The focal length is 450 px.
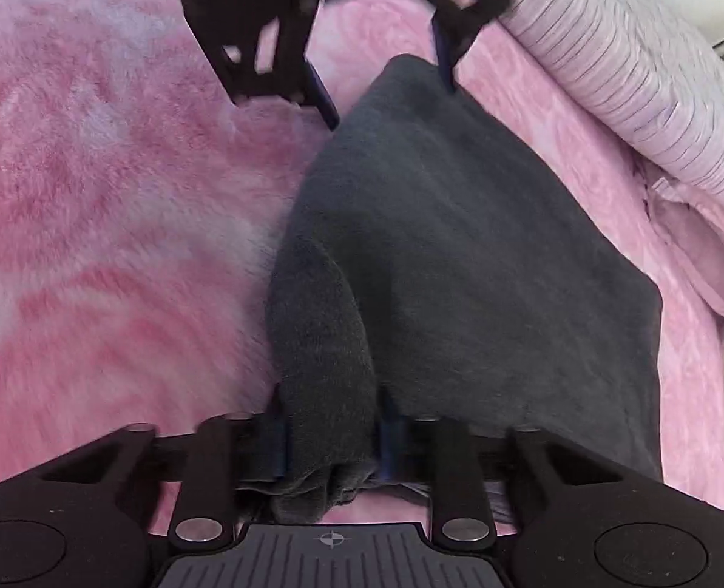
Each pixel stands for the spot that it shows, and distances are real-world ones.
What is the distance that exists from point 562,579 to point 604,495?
0.022 m

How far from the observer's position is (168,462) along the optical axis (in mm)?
78

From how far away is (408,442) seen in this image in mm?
91

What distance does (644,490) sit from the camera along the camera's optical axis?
6.1 cm

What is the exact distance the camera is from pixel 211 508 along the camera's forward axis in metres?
0.060

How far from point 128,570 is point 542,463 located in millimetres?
69

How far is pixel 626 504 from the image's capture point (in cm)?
5.8

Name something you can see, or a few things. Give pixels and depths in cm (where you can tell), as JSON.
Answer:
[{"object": "striped lilac duvet roll", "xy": [655, 83], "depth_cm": 42.1}, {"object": "fluffy pink rose-patterned bed cover", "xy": [30, 174]}, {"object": "garment", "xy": [454, 259]}, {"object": "pink pillow", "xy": [721, 259]}]

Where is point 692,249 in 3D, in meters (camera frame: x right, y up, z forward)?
(0.496, 0.062, 0.533)

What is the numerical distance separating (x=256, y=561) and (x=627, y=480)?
6.4 cm

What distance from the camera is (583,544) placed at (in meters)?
0.051

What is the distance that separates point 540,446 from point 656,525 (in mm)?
31

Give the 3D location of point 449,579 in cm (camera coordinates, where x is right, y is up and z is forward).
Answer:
(1.2, -3.6, 4.8)

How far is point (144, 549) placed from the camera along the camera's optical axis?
0.159 feet

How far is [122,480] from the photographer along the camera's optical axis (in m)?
0.062
